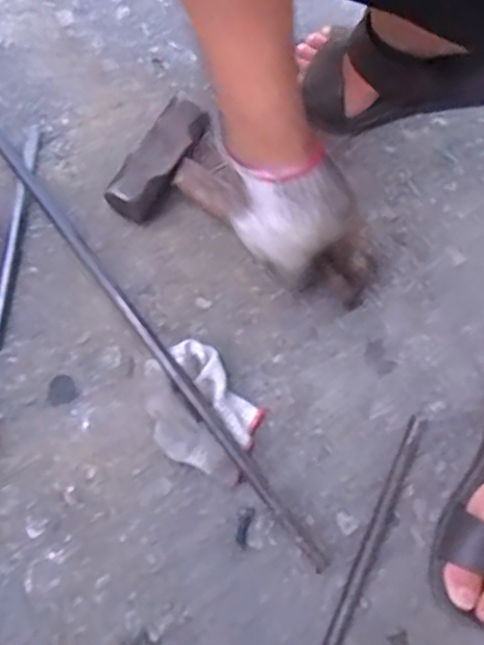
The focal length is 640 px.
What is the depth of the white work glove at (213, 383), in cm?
56.2
